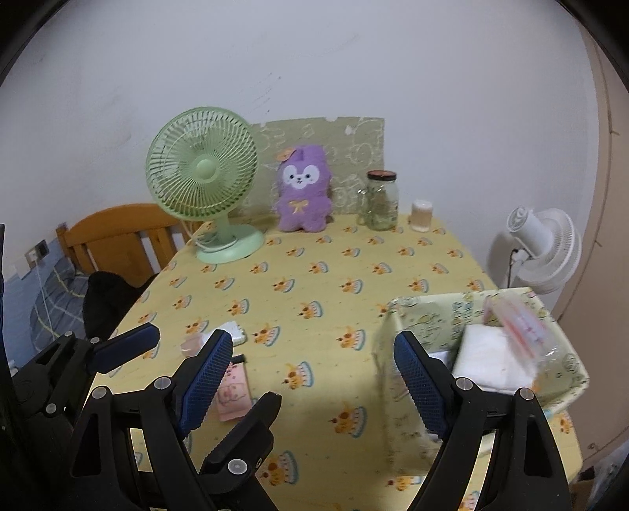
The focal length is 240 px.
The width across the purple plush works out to 12.1 cm.
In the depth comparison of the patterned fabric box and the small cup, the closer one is the patterned fabric box.
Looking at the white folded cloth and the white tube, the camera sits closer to the white folded cloth.
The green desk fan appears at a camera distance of 35.8 cm.
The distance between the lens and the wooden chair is 70.9 cm.
